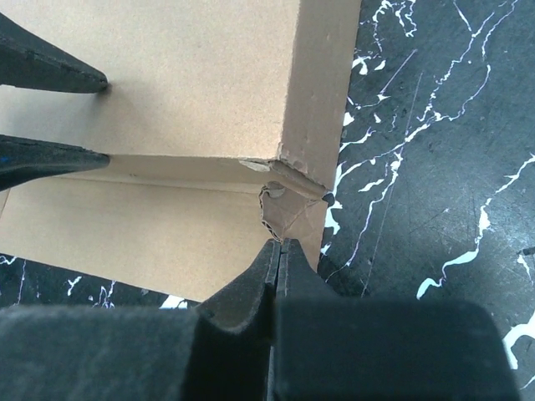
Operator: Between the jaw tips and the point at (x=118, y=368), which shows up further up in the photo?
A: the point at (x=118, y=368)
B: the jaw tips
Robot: B
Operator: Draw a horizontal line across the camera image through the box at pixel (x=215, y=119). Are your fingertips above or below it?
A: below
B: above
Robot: A
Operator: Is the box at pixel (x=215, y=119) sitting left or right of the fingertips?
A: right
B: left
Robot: B
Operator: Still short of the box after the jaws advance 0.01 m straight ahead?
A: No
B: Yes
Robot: B
